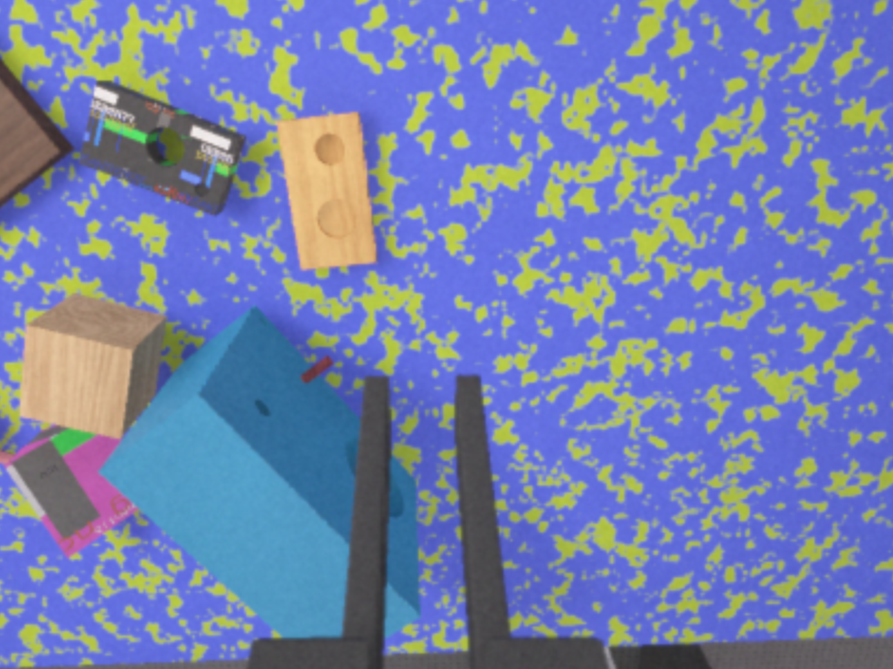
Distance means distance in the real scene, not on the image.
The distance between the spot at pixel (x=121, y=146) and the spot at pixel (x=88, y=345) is 9 cm.
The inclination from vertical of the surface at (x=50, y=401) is 90 deg.
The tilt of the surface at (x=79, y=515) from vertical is 46 deg.
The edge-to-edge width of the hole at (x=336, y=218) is 2 cm.
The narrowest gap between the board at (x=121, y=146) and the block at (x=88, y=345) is 7 cm.
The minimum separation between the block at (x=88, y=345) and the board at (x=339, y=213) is 8 cm.
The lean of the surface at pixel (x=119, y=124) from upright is 90 deg.
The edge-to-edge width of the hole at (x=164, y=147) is 2 cm.
